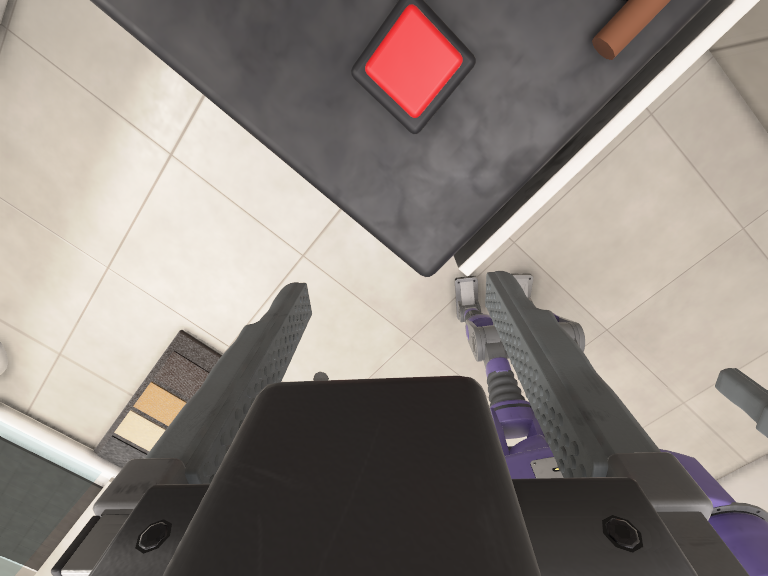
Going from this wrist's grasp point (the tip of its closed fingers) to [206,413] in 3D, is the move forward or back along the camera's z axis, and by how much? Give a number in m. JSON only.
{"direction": "back", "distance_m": 0.077}

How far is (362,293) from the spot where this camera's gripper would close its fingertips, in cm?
126.3

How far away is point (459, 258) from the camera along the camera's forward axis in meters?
0.390

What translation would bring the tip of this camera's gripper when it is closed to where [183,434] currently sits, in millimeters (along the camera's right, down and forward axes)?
(-53, 32, -82)

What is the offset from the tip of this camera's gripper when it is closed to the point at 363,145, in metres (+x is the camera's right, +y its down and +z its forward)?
(-0.023, -0.126, 0.147)

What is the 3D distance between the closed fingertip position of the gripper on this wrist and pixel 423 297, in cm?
126.6

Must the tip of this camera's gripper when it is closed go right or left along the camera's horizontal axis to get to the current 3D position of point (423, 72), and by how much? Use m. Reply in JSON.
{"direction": "right", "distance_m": 0.023}

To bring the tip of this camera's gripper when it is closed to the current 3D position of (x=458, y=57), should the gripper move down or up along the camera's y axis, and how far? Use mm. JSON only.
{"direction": "up", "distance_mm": 168}

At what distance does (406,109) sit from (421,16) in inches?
2.31

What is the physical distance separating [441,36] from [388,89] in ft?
0.163

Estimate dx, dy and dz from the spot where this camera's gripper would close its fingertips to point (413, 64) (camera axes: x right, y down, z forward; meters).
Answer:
(0.016, -0.165, 0.096)

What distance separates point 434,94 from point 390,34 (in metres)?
0.050

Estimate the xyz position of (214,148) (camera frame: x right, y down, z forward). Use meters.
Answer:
(-0.569, -0.468, 1.223)

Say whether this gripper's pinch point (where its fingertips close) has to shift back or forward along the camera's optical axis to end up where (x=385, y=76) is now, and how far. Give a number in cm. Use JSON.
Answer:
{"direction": "forward", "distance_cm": 10.0}

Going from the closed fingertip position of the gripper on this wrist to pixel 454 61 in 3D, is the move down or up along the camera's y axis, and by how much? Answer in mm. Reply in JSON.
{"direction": "up", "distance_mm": 166}

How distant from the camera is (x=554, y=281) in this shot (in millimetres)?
1375

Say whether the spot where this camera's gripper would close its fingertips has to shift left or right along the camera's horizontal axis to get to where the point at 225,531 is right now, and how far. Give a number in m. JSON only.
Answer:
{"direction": "left", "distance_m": 0.020}

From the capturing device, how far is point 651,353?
4.892 feet

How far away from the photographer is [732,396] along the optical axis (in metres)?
0.244

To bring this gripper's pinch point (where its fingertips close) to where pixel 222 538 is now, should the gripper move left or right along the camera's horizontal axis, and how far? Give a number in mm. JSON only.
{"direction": "left", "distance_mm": 20}
